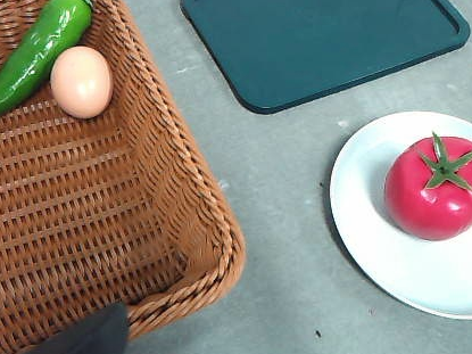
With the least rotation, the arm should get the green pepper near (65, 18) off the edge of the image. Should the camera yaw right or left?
right
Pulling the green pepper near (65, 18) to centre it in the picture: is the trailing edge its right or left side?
left
